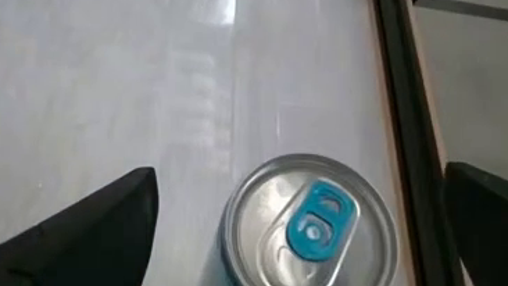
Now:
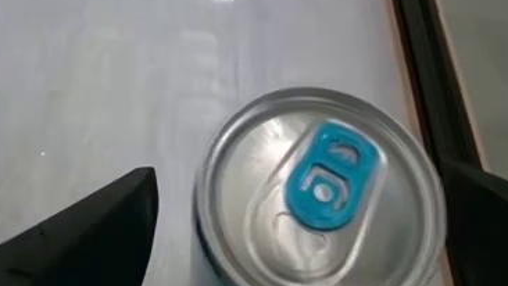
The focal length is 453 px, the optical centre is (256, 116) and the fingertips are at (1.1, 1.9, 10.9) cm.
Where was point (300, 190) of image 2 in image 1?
[297, 230]
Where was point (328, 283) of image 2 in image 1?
out of view
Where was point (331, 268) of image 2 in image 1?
out of view
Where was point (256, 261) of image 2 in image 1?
[264, 281]
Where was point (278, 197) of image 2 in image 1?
[280, 235]
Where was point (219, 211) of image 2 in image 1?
[239, 243]
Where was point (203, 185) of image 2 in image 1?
[228, 224]
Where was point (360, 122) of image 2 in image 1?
[343, 181]
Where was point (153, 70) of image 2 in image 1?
[154, 87]
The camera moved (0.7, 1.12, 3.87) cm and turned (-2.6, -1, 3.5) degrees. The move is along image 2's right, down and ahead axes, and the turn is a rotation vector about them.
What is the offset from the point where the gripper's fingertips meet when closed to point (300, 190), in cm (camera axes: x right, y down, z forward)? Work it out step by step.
Same point in image 1: (297, 230)
Lens distortion: small
Corrected for the turn = (297, 230) rotated by (2.6, 1, -3.5) degrees = (311, 206)
Parallax in y = 206 - 190 = 16 px
Pixels from centre = 206 - 116 = 90 px
Depth = (focal length * move down - pixels from centre * move ahead) / parallax = (453 * 1.12 - 90 * 3.87) / 16 = (507.36 - 348.3) / 16 = 159.06 / 16 = 9.9 cm
Right of the camera = (x - centre x) * depth / focal length = (300 - 256) * 9.9 / 453 = 1.0 cm
Down from the camera = (y - centre y) * depth / focal length = (190 - 116) * 9.9 / 453 = 1.6 cm
From the fingertips = (right, down, depth) - fingertips = (1.0, 1.6, 9.9) - (1.1, 1.9, 10.9) = (-0.1, -0.3, -1.0) cm
Would closing now pinch that exact spot? yes
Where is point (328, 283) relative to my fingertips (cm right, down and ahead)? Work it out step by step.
Same point in image 1: out of view, so can't triangulate
Depth by eye: about 9.1 cm
Right of the camera = (x - centre x) * depth / focal length = (328 - 256) * 9.1 / 453 = 1.4 cm
Down from the camera = (y - centre y) * depth / focal length = (283 - 116) * 9.1 / 453 = 3.4 cm
From the fingertips = (right, down, depth) - fingertips = (1.4, 3.4, 9.1) - (1.1, 1.9, 10.9) = (0.3, 1.5, -1.8) cm
Would closing now pinch that exact spot? yes
